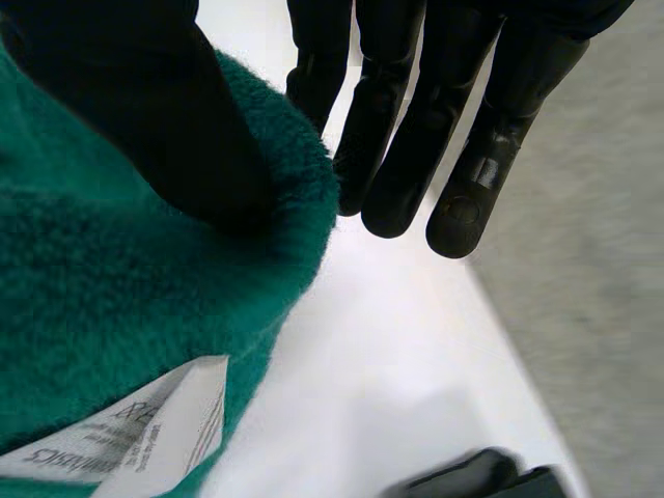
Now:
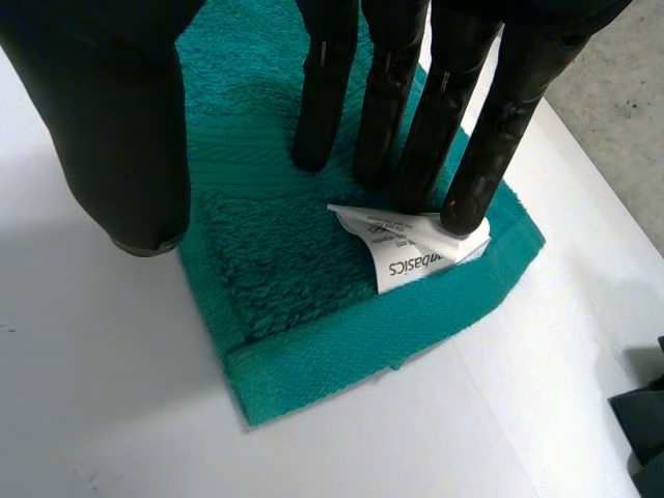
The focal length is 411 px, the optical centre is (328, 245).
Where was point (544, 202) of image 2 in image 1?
[406, 320]
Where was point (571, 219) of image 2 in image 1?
[437, 329]
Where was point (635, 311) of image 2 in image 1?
[477, 417]
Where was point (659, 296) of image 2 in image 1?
[524, 388]
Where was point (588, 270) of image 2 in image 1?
[434, 385]
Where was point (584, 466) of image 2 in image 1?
out of view
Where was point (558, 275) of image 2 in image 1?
[389, 402]
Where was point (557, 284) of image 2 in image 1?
[383, 413]
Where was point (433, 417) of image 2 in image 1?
out of view
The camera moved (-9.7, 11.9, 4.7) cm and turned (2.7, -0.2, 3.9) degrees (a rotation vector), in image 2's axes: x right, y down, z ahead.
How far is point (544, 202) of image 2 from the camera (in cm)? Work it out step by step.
In image 1: (406, 320)
Lens distortion: small
Corrected for the turn = (406, 320) rotated by (-2.7, 0.2, -3.9) degrees = (414, 335)
Shift in y = 335 - 202 = 133 px
Pixels from centre = 335 - 245 = 90 px
Depth = (focal length * move down - pixels from centre * move ahead) / shift = (411 * 11.9 - 90 * 4.7) / 133 = (4890.9 - 423) / 133 = 4467.9 / 133 = 33.6 cm
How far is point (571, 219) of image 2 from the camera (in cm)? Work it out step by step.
In image 1: (437, 329)
Lens distortion: small
Corrected for the turn = (437, 329) rotated by (-2.7, 0.2, -3.9) degrees = (446, 342)
Shift in x = 446 - 571 = -125 px
Pixels from centre = 446 - 328 = 118 px
Depth = (focal length * move right - pixels from centre * move ahead) / shift = (411 * (-9.7) - 118 * 4.7) / (-125) = (-3986.7 - 554.6) / (-125) = -4541.3 / (-125) = 36.3 cm
